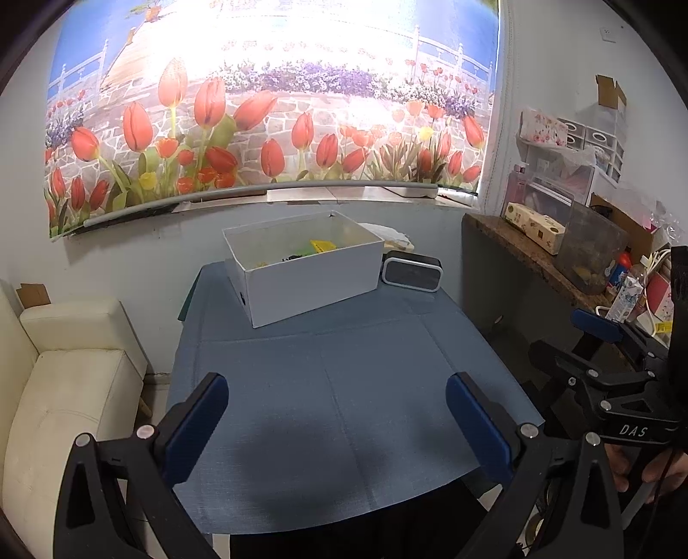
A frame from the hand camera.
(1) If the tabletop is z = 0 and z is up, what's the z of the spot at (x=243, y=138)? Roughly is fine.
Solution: Roughly 31cm
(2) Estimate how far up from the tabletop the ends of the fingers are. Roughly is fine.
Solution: Roughly 22cm
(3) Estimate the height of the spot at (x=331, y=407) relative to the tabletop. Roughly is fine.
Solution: Roughly 0cm
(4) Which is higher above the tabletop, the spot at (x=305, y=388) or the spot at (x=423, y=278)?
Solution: The spot at (x=423, y=278)
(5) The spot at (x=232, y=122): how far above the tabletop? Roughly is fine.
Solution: Roughly 36cm
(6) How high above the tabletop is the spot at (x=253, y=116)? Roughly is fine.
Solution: Roughly 36cm
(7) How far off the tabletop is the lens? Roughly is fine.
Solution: Roughly 33cm
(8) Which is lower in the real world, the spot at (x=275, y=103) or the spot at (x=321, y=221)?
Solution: The spot at (x=321, y=221)
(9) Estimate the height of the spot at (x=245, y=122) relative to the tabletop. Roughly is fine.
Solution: Roughly 35cm
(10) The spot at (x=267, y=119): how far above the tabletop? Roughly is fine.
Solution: Roughly 36cm
